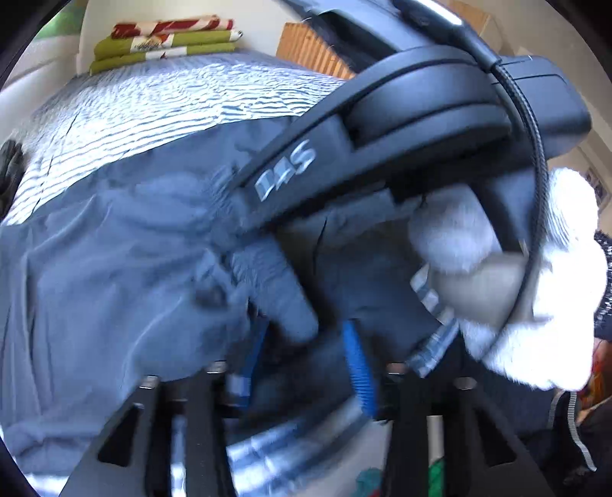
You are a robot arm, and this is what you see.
> Give the 3D distance separating the surface at <106, 327> and the surface at <203, 103>. Answer in metres.
0.434 metres.
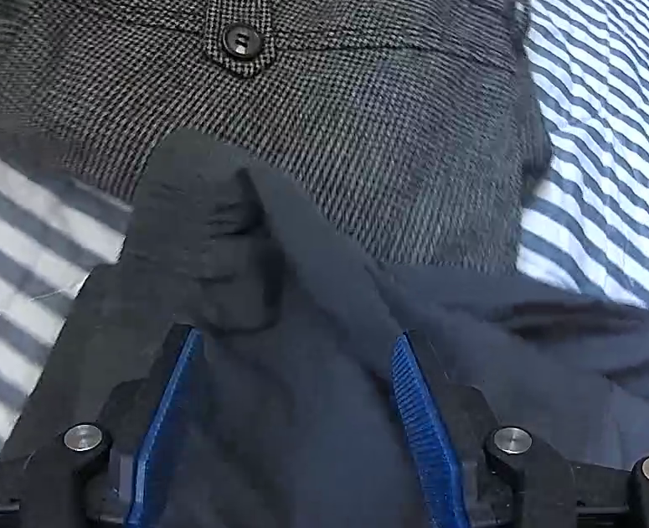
> Give the 3D distance separating the surface at <584, 265> and the surface at <188, 204>. Answer in metres.
0.218 metres.
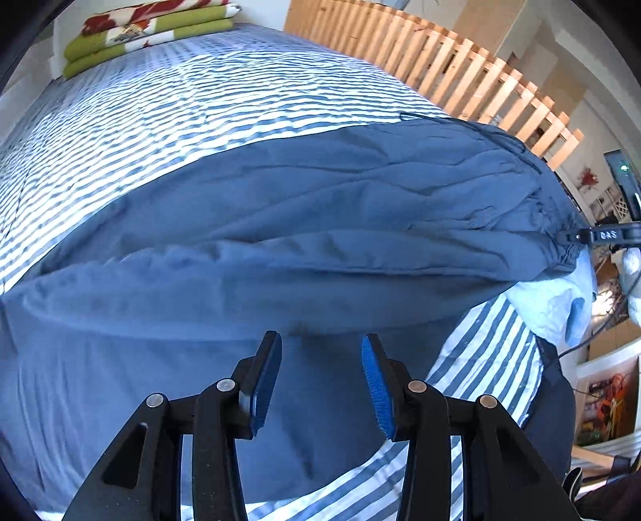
> Give the 3D distance separating the surface at <458, 82> and the surface at <468, 89>. Answer in metres.
0.038 metres.
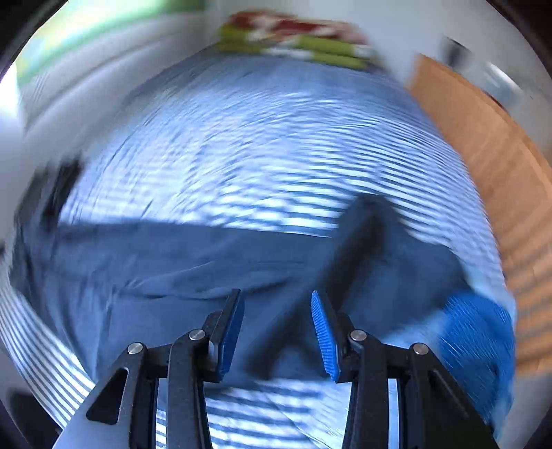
> Give the 3D distance separating the surface at <143, 190> and the surface at <394, 311>. Answer in metres.
0.446 metres.
